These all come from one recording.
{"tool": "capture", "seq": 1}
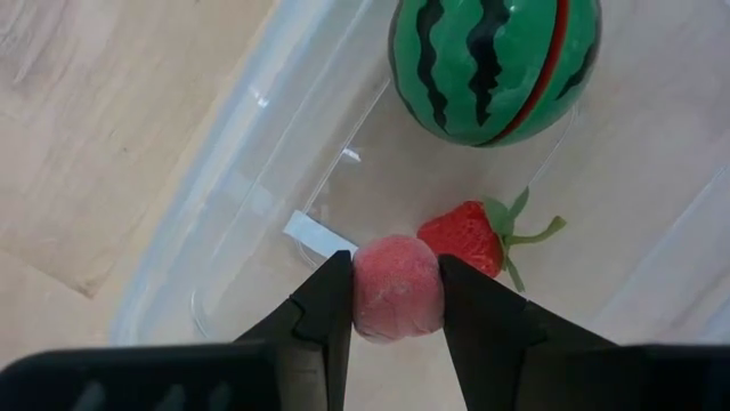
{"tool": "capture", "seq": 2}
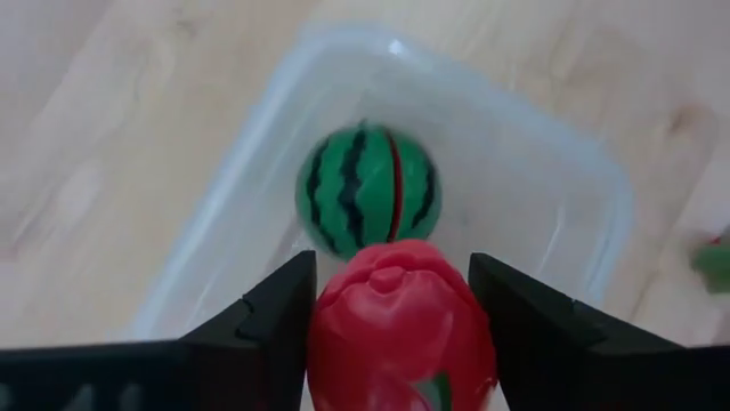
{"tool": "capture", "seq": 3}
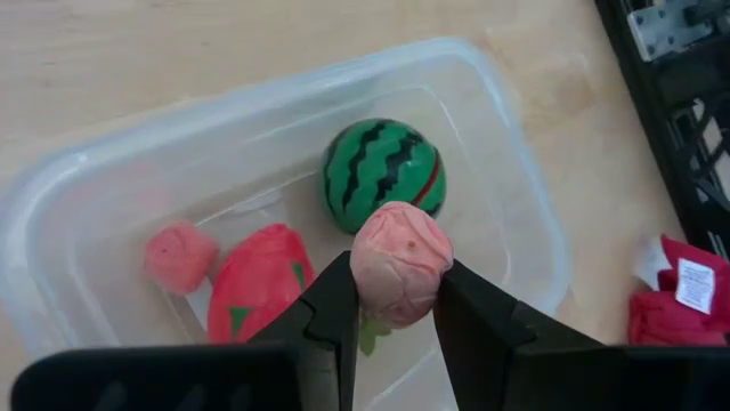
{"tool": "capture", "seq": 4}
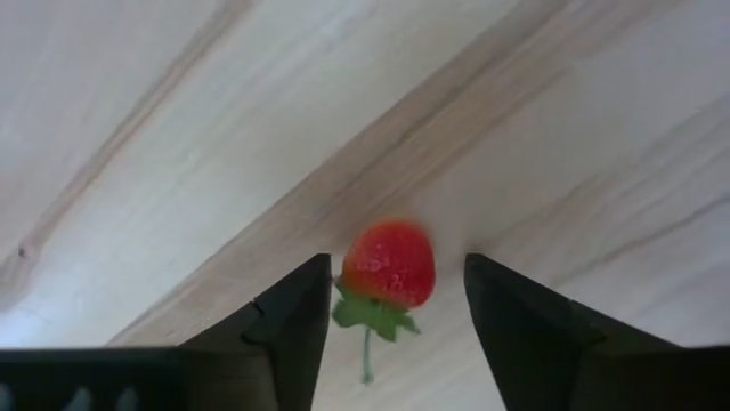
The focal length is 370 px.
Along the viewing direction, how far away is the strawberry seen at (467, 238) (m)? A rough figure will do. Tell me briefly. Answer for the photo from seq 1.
0.14 m.
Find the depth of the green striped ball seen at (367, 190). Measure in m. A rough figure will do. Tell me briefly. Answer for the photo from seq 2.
Roughly 0.13 m.
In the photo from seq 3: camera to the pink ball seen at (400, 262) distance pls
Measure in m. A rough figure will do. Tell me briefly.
Close to 0.08 m.
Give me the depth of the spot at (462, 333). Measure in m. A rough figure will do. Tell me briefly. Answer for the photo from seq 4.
Around 0.12 m.
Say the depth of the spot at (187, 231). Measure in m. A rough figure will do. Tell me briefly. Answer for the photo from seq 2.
Its depth is about 0.19 m.
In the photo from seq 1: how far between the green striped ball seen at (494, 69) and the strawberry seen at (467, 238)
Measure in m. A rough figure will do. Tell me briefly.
approx 0.07 m
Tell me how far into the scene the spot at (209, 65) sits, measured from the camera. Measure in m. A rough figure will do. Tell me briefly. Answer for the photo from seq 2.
Estimated at 0.20 m.
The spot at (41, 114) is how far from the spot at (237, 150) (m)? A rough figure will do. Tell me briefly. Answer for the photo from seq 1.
Roughly 0.08 m in a straight line.
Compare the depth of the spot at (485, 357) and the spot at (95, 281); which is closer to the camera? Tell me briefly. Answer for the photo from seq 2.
The spot at (485, 357).
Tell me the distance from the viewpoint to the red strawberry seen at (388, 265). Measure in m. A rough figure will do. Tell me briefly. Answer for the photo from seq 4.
Somewhere near 0.10 m.
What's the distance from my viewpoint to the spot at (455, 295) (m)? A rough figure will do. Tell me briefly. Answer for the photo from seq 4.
Roughly 0.12 m.
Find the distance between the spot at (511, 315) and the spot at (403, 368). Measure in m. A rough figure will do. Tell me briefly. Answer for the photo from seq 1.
I'd say 0.13 m.
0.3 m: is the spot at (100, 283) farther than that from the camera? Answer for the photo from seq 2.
no
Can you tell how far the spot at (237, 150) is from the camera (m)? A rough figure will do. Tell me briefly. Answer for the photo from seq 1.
That's 0.16 m.
